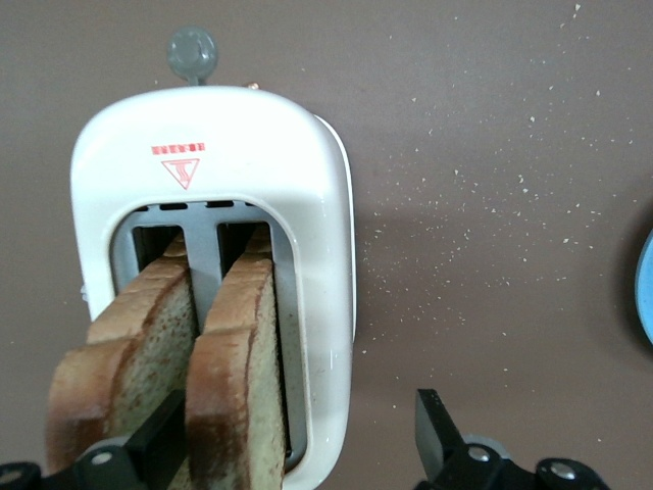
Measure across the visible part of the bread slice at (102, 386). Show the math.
True span ≈ 8.2 cm
Edge pixels: (46, 441), (192, 300)
Span in the image = √((192 − 46)² + (441 − 300)²) = 203 px
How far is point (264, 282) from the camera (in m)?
0.17
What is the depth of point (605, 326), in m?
0.35
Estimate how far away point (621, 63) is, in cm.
29.9
